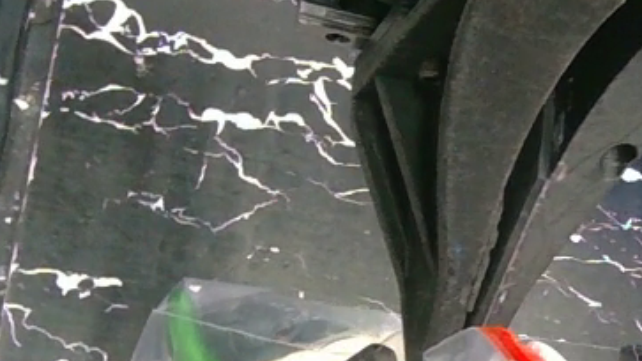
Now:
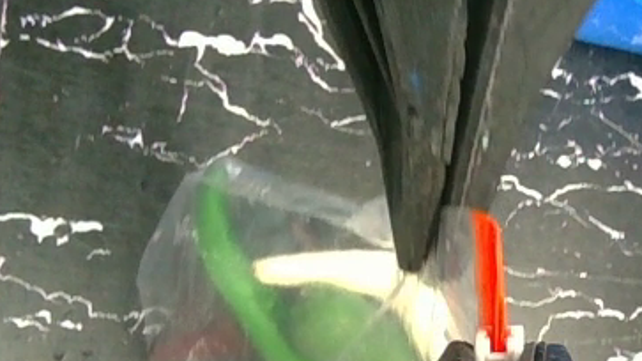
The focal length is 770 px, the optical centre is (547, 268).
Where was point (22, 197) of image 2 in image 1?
[50, 253]
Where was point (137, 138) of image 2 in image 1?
[158, 203]
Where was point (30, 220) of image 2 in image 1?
[57, 274]
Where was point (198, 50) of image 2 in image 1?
[219, 125]
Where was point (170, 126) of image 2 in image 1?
[189, 192]
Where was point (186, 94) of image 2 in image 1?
[205, 164]
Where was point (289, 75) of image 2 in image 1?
[299, 149]
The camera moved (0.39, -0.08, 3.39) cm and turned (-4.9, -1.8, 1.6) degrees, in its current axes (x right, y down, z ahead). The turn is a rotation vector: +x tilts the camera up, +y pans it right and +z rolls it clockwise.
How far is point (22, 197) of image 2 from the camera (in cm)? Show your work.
In image 1: (50, 253)
Lens distortion: too large to triangulate
Depth ≈ 31.9 cm
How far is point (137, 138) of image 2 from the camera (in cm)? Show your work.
In image 1: (158, 203)
Lens distortion: small
Without the rotation = (158, 203) rotated by (4.9, 1.8, -1.6) degrees = (182, 148)
Disparity in x = 182 − 137 = 45 px
Pixels from centre = 182 − 547 = -365 px
Depth = (focal length × move right − pixels from centre × move ahead) / disparity = (770 × 0.39 − (-365) × 3.39) / 45 = (300.3 − (-1237.35)) / 45 = 1537.65 / 45 = 34.2 cm
